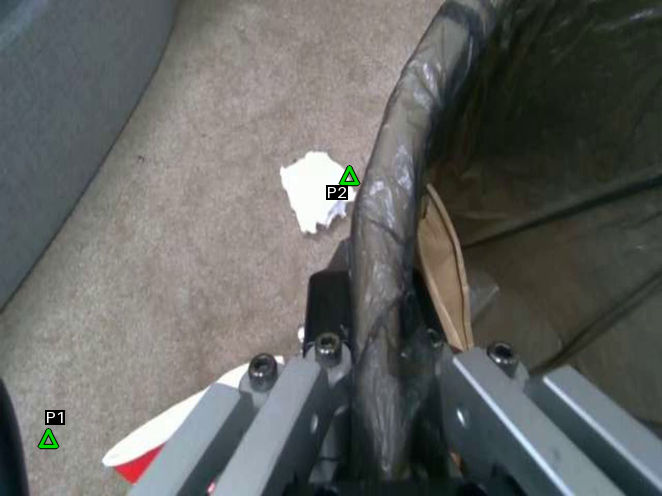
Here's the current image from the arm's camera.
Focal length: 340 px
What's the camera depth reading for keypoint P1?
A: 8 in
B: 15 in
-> B
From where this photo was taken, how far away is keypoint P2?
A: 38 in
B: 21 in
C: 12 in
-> B
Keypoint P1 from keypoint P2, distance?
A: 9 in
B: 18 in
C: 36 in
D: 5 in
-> B
